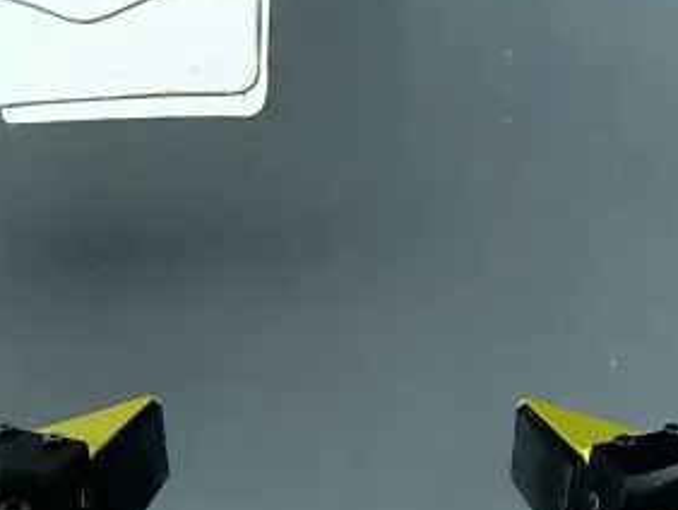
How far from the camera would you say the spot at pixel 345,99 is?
30.9cm
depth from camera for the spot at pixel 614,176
31.2cm
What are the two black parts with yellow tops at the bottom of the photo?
The gripper's two jaws
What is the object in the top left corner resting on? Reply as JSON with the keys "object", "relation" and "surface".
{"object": "flat white object with rounded corners", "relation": "on", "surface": "plain dark grey surface"}
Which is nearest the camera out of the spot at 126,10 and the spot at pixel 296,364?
The spot at 126,10
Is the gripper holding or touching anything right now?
No, the gripper's jaws are open with nothing between them.
